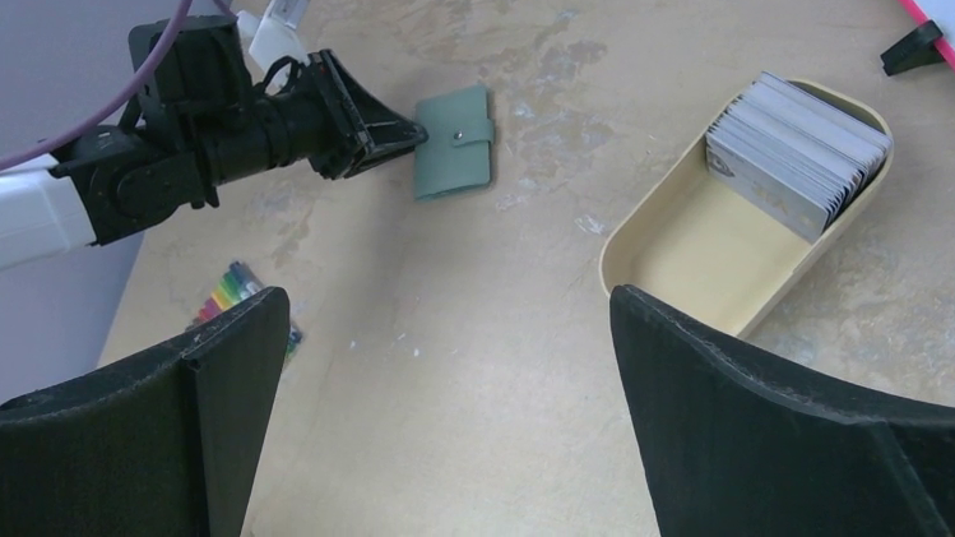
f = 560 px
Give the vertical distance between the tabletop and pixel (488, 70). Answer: around 0.000 meters
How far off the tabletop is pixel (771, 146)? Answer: around 0.059 meters
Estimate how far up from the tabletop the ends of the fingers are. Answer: around 0.279 meters
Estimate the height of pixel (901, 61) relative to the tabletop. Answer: around 0.019 meters
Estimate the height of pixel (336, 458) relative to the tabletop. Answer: around 0.000 meters
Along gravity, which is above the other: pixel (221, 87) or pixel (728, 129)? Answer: pixel (221, 87)
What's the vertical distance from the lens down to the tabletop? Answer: around 0.406 meters
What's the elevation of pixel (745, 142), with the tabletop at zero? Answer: around 0.059 meters
